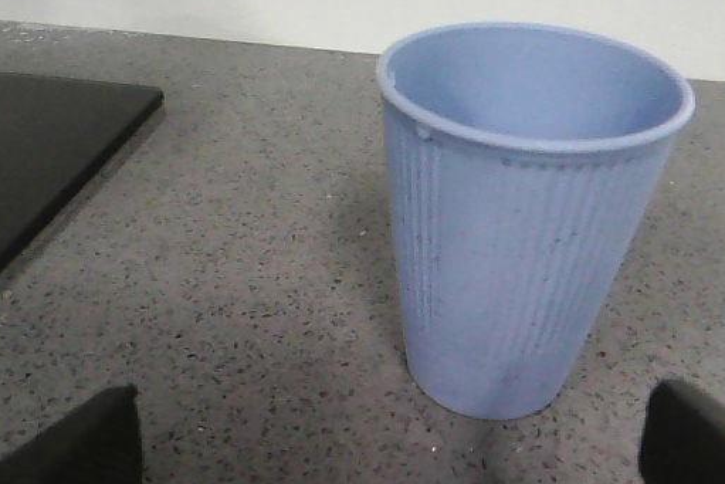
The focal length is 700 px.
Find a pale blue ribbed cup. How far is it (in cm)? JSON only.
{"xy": [558, 171], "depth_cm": 15.2}
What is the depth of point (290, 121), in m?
0.393
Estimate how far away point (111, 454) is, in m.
0.092
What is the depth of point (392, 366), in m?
0.241
